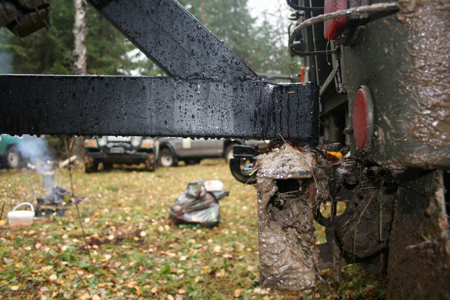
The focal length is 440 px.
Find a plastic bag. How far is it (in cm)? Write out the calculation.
Pixel: (197, 205)
Opposite edges: (169, 214), (227, 195)
Apparent size = √((227 − 169)² + (214 − 195)²) = 61 px
Actual size ≈ 63.4 cm
Distance = focal length × actual size ÷ apparent size = 440 × 63.4 ÷ 61 = 457.3 cm
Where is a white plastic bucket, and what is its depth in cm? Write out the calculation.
Pixel: (20, 217)
Opposite edges: (9, 226), (33, 207)
Apparent size = √((33 − 9)² + (226 − 207)²) = 31 px
Actual size ≈ 28.2 cm
Distance = focal length × actual size ÷ apparent size = 440 × 28.2 ÷ 31 = 400.3 cm
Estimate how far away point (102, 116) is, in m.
2.336
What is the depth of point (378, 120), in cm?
207.3
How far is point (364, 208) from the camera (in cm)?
232.2
